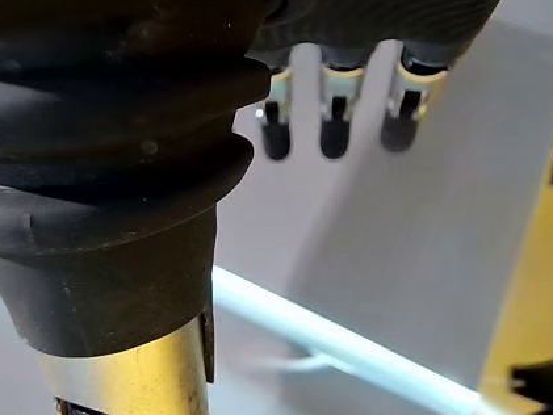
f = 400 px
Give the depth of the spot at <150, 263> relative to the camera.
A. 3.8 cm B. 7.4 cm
B
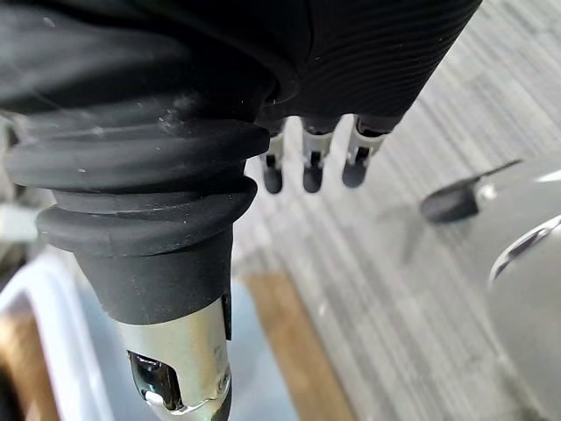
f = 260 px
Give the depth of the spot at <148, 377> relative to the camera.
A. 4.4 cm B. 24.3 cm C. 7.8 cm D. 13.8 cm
C
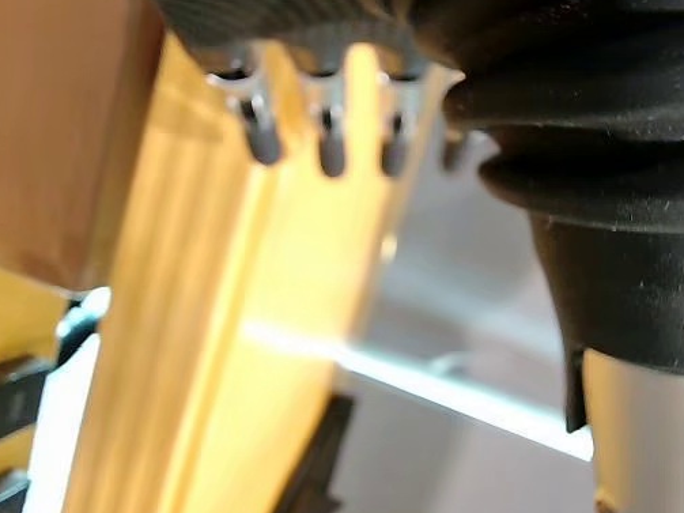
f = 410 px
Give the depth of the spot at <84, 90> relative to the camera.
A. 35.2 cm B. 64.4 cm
A
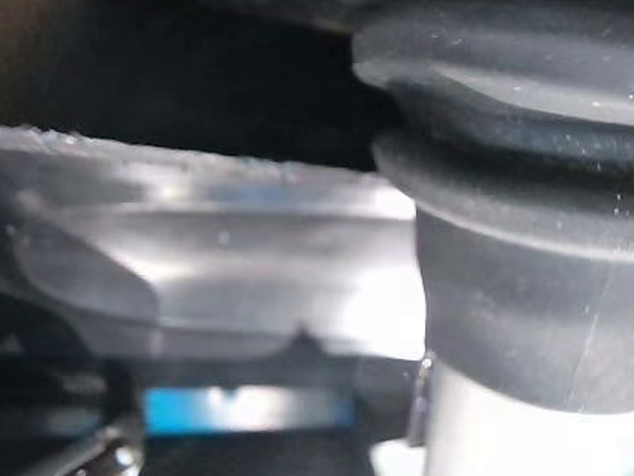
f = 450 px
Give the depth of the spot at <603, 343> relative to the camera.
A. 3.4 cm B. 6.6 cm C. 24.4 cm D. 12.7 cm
B
